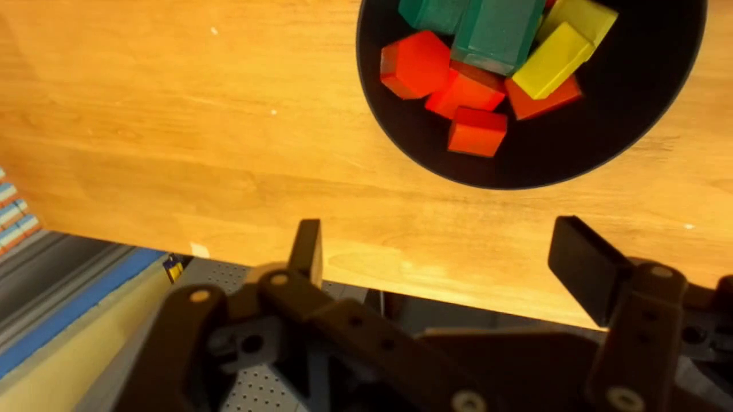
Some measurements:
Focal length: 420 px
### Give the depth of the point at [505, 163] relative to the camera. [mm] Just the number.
288

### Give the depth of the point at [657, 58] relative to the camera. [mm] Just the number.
228

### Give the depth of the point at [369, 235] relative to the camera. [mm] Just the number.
431

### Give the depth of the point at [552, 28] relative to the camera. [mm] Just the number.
242

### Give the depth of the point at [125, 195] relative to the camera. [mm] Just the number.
505

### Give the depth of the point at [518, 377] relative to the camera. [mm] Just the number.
82

